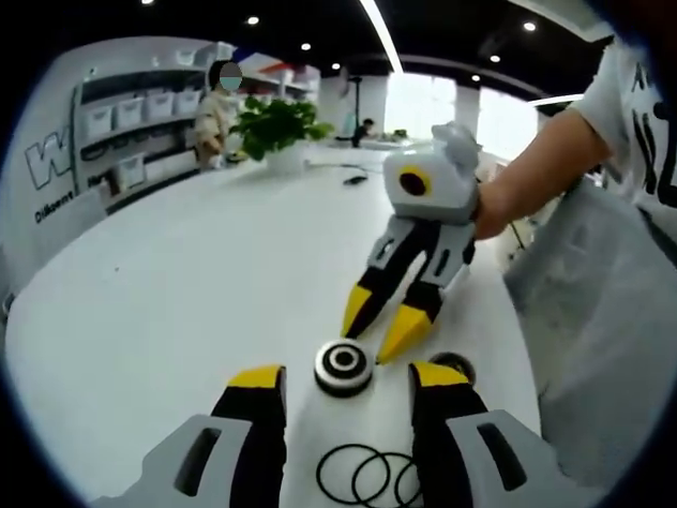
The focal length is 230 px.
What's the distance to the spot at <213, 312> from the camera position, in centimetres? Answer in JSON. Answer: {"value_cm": 20.2}
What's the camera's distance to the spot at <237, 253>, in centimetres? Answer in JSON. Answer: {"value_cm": 30.1}
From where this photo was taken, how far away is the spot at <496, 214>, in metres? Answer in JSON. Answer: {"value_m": 0.199}
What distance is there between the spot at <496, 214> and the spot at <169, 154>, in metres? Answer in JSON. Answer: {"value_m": 2.878}
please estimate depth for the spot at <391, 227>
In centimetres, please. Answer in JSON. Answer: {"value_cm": 21.8}
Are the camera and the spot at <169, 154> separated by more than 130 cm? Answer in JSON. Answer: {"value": true}
